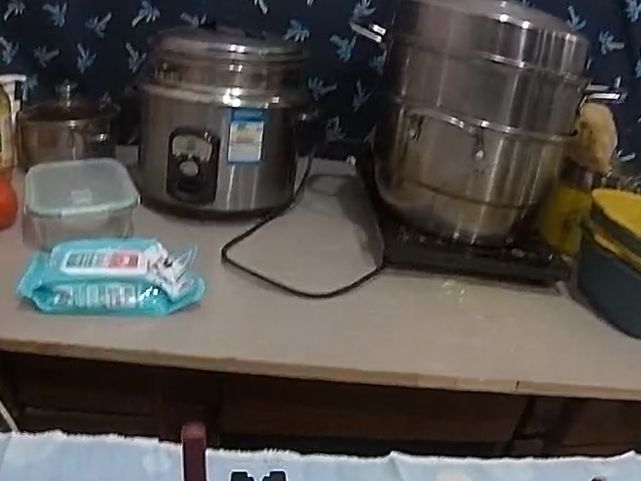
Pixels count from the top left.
Which direction should the rice cooker at pixel (217, 147) be nudged, left or right, to bring it sideways toward the wipes pack at pixel (112, 277) in the picture? Left
Sliding the rice cooker at pixel (217, 147) away from the wipes pack at pixel (112, 277)? Push it right or left, as the camera sees it? Right
